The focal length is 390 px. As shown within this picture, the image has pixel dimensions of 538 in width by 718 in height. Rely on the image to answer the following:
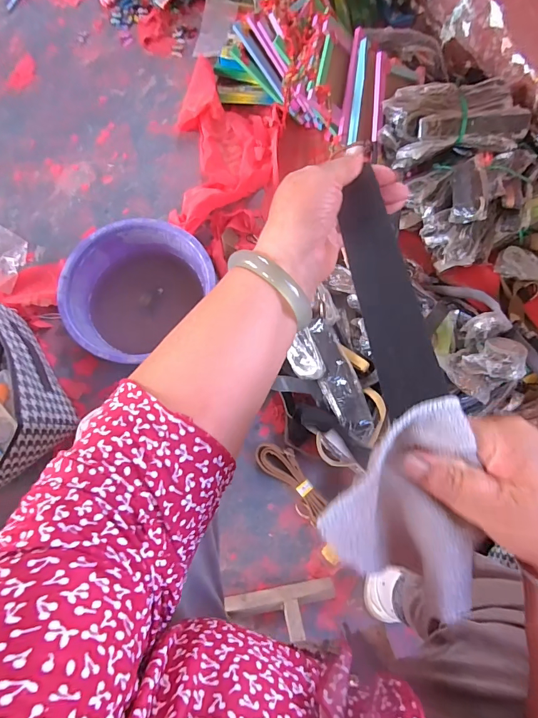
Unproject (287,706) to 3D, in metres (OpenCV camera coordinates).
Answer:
(0.010, 0.198, 0.218)

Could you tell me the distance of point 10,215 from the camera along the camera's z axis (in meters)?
0.899

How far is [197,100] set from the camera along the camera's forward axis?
0.938m

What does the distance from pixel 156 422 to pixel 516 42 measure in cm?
117.3

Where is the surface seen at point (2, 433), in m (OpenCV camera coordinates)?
(-0.494, 0.138, 0.717)

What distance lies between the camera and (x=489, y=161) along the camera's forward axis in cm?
85.6

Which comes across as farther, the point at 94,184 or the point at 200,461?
the point at 94,184

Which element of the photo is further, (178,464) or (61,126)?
(61,126)

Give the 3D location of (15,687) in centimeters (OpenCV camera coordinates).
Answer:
(-8.9, 11.6, 13.5)

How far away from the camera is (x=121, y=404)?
246 millimetres

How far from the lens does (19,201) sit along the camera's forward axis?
907 mm

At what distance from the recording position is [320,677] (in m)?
0.254

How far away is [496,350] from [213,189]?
676mm

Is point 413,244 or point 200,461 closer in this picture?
point 200,461

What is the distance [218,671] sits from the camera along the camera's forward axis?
22.4 cm

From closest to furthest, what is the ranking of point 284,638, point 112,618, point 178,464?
point 112,618 < point 178,464 < point 284,638

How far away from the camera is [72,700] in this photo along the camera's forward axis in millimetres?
143

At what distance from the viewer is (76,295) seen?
2.497 ft

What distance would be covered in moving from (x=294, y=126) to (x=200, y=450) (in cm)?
96.7

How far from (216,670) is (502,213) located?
0.902 meters

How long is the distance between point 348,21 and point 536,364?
0.982 metres

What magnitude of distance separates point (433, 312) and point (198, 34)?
1.001 m

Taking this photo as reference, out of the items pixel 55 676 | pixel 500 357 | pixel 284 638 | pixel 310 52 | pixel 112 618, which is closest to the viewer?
pixel 55 676
